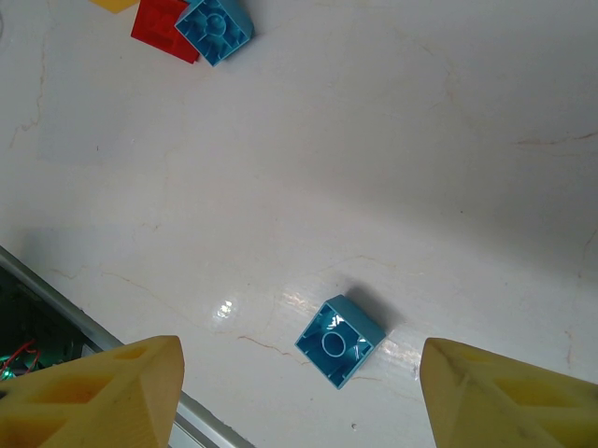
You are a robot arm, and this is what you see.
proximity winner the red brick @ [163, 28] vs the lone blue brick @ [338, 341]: The lone blue brick.
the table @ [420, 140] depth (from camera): 17.8 cm.
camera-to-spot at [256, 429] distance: 23.4 cm.
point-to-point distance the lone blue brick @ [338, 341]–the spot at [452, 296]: 5.9 cm.
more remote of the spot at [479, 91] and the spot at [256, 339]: The spot at [256, 339].
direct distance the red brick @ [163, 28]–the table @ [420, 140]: 18.3 cm.
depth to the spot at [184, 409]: 26.8 cm.
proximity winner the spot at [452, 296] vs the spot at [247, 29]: The spot at [452, 296].
